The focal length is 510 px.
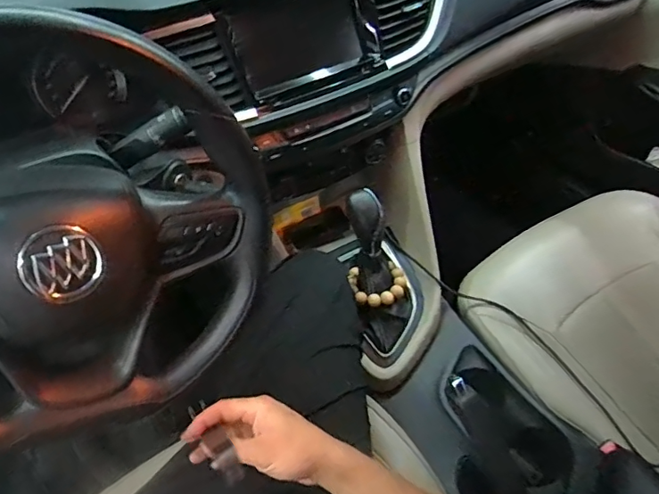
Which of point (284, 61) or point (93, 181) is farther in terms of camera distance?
point (284, 61)

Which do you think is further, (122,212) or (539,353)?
(539,353)

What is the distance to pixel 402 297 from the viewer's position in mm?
764

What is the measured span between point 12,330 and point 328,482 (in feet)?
1.063

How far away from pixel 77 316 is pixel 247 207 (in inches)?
6.95

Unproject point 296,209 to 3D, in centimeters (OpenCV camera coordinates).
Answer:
(-5.7, -6.4, 88.4)

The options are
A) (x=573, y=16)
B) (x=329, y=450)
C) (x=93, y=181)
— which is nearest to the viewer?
(x=93, y=181)

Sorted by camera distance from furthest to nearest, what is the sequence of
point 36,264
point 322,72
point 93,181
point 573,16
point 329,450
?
point 573,16 → point 322,72 → point 329,450 → point 93,181 → point 36,264

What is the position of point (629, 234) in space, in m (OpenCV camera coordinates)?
(0.512, -0.022, 0.884)

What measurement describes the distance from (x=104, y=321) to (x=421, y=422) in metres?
0.455

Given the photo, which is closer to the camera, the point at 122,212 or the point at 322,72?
the point at 122,212

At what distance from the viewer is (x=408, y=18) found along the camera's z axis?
2.391ft

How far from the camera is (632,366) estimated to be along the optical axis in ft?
2.538

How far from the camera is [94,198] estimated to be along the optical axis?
43.4 cm

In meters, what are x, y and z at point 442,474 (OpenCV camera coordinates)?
(0.149, 0.300, 0.678)

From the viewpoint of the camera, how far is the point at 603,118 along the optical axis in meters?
1.025

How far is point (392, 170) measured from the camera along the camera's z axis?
2.614 ft

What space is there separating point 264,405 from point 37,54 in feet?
1.540

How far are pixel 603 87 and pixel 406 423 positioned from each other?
2.419 feet

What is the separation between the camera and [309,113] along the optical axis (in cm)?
71.7

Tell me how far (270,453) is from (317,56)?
55.7 centimetres

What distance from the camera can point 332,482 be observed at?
51.1 cm

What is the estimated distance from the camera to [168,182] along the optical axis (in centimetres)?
56.0
